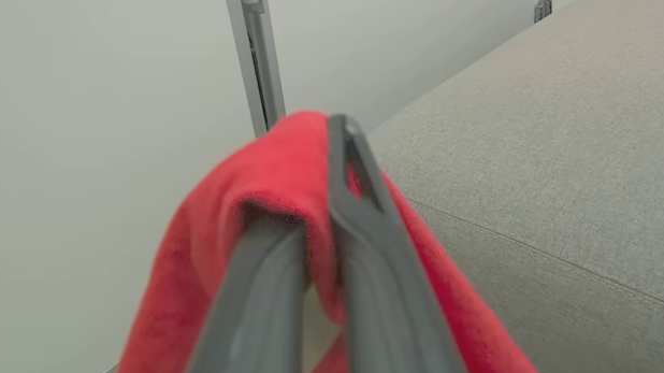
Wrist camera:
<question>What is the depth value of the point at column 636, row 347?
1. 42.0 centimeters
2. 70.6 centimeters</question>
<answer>1</answer>
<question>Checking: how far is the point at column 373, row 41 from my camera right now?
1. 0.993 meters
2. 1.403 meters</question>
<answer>1</answer>
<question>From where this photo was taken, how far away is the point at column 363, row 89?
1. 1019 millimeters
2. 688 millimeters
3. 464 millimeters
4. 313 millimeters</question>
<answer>1</answer>
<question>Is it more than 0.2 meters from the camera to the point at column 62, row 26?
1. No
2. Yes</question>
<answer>2</answer>
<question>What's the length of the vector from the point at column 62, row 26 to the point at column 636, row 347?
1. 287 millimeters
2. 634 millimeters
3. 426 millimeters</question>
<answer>2</answer>
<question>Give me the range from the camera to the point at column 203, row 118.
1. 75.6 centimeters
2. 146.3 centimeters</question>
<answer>1</answer>
